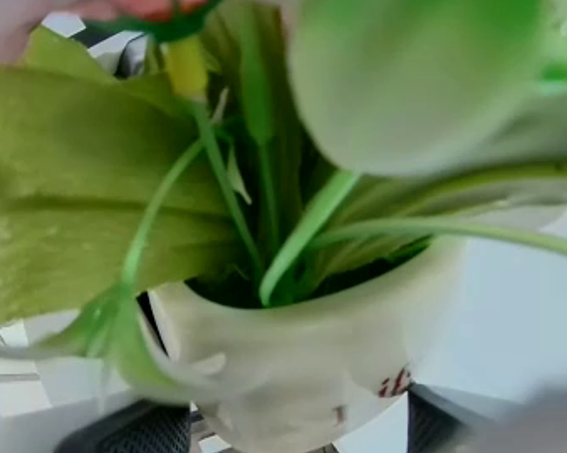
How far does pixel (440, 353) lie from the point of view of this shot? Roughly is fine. Pixel (440, 353) sits about 27 inches away.
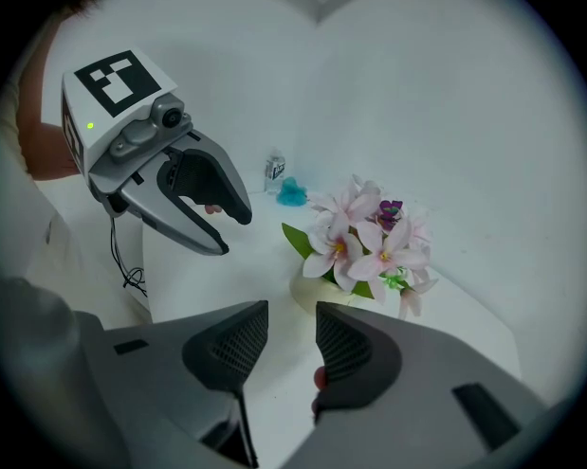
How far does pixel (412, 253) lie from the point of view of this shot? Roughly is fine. Pixel (412, 253) sits about 4 inches away.
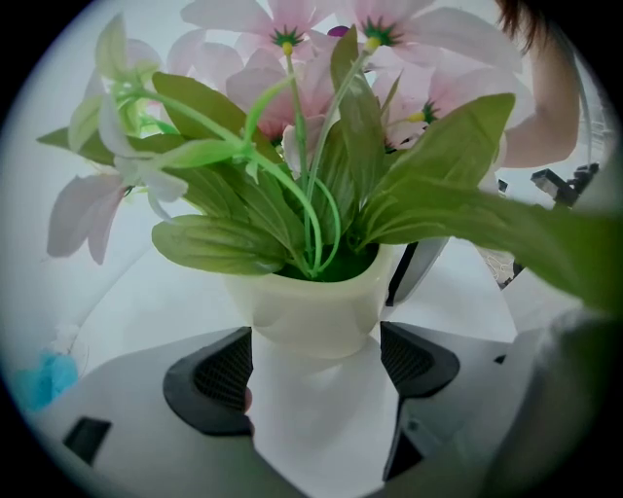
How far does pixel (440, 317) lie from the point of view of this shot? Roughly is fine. Pixel (440, 317) sits about 4 inches away.
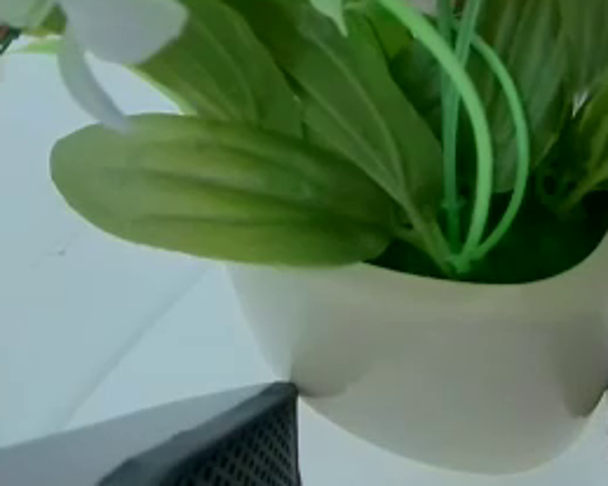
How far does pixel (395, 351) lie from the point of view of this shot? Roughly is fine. Pixel (395, 351) sits about 3 inches away.
